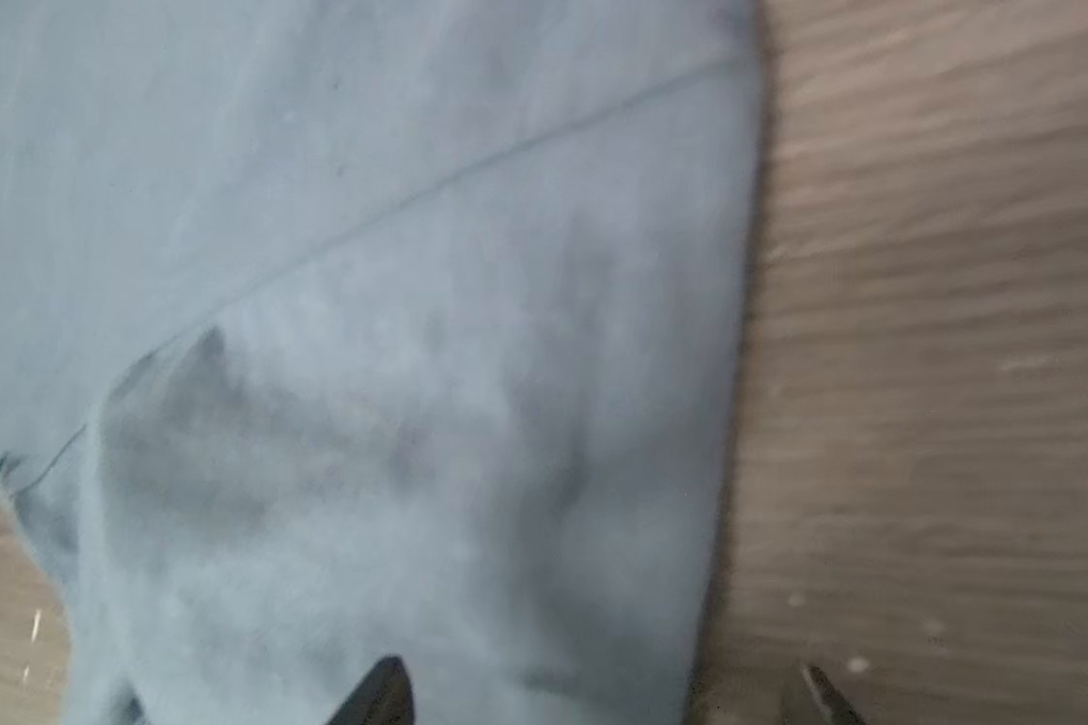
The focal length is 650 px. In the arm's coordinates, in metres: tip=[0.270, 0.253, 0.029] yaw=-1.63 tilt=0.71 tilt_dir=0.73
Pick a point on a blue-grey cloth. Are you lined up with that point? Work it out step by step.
Blue-grey cloth: pixel (225, 204)
Going straight down, the gripper lands at: (637, 654)
Error right in the picture: about -0.103 m
Error up in the picture: about 0.077 m
Picture right, in the arm's axes = (cos(yaw), sin(yaw)) = (cos(-1.63), sin(-1.63)) = (-0.059, -0.998)
Picture up, in the arm's axes = (-sin(yaw), cos(yaw)) = (0.998, -0.059)
Move = error right * picture right + error up * picture up = -0.103 * (-0.059, -0.998) + 0.077 * (0.998, -0.059) = (0.083, 0.098) m
New position = tip + move = (0.270, 0.253) + (0.083, 0.098) = (0.353, 0.351) m
Length of the move = sqrt(0.083^2 + 0.098^2) = 0.128 m
Lined up (within 0.02 m)? 0.128 >= 0.02, so no
